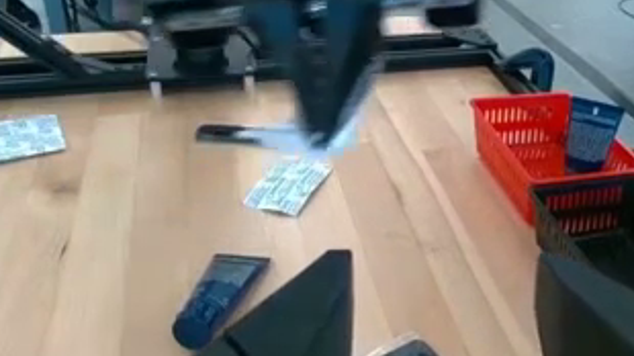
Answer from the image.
- Tell me how much more distant pixel (628, 123) is than pixel (485, 168).
- 67.4 inches
- Let me know the depth of pixel (119, 80).
- 31.4 inches
- Is it pixel (561, 50) or pixel (152, 111) that's farther from the camera?
- Pixel (561, 50)
- the depth at pixel (254, 271)?
- 20.5 inches
- Find the distance between pixel (538, 131) and the camera.
- 26.7 inches
